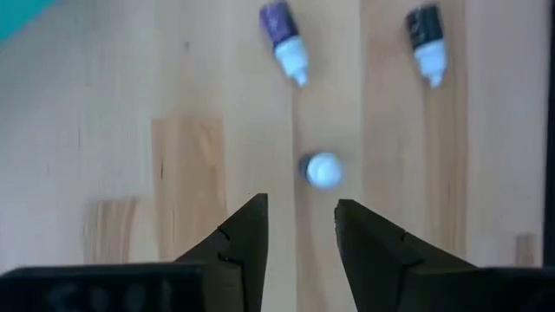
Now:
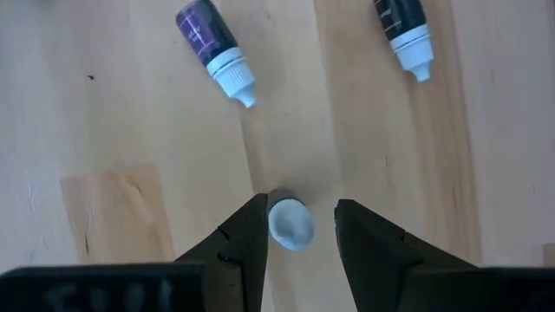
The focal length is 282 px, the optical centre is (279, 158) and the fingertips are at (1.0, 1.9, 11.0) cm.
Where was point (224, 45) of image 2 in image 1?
[290, 33]
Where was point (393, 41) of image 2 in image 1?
[416, 50]
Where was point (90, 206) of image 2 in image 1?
[169, 143]
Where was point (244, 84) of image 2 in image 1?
[300, 66]
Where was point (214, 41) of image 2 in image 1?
[285, 30]
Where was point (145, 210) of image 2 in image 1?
[208, 154]
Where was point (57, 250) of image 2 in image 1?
[139, 173]
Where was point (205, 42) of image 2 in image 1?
[279, 30]
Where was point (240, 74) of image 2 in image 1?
[299, 58]
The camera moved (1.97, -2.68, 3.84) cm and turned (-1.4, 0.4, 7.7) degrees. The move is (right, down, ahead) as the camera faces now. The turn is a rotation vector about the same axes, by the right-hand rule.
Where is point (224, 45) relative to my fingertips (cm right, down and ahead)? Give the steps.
Same point in image 1: (290, 33)
Lens distortion: small
With the camera's turn undone = (290, 33) rotated by (1.4, -0.4, -7.7) degrees = (271, 24)
Shift in x = 271 - 224 = 47 px
Pixels from centre = 271 - 279 = -8 px
Depth = (focal length * move right - pixels from centre * move ahead) / shift = (282 * 1.97 - (-8) * 3.84) / 47 = (555.54 - (-30.72)) / 47 = 586.26 / 47 = 12.5 cm
Right of the camera = (x - centre x) * depth / focal length = (224 - 279) * 12.5 / 282 = -2.4 cm
Down from the camera = (y - centre y) * depth / focal length = (45 - 158) * 12.5 / 282 = -5.0 cm
From the fingertips = (right, down, depth) - fingertips = (-2.4, -5.0, 12.5) - (1.0, 1.9, 11.0) = (-3.4, -6.9, 1.5) cm
If I closed now, would that point be between the fingertips? no
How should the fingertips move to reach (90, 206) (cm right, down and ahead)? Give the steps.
Same point in image 1: (169, 143)
Lens distortion: small
With the camera's turn undone = (169, 143) rotated by (1.4, -0.4, -7.7) degrees = (165, 151)
Shift in x = 165 - 90 = 75 px
Pixels from centre = 165 - 279 = -114 px
Depth = (focal length * move right - pixels from centre * move ahead) / shift = (282 * 1.97 - (-114) * 3.84) / 75 = (555.54 - (-437.76)) / 75 = 993.3 / 75 = 13.2 cm
Right of the camera = (x - centre x) * depth / focal length = (90 - 279) * 13.2 / 282 = -8.8 cm
Down from the camera = (y - centre y) * depth / focal length = (206 - 158) * 13.2 / 282 = 2.2 cm
From the fingertips = (right, down, depth) - fingertips = (-8.8, 2.2, 13.2) - (1.0, 1.9, 11.0) = (-9.8, 0.3, 2.2) cm
If I closed now, would that point be between the fingertips? no
